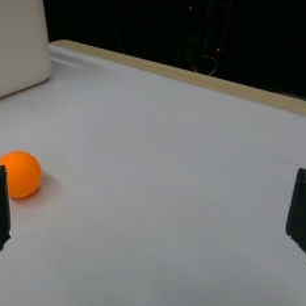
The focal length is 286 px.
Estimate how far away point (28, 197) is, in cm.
24.8
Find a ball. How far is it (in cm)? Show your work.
Position in the image: (18, 174)
Edge pixels: (13, 151), (31, 196)
Size in pixels = √((31 - 13)² + (196 - 151)²) = 48 px
True size ≈ 4.1 cm
Depth = focal length × true size / size in pixels = 286 × 4.1 / 48 = 24.4 cm
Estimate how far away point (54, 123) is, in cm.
34.7
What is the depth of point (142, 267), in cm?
19.1
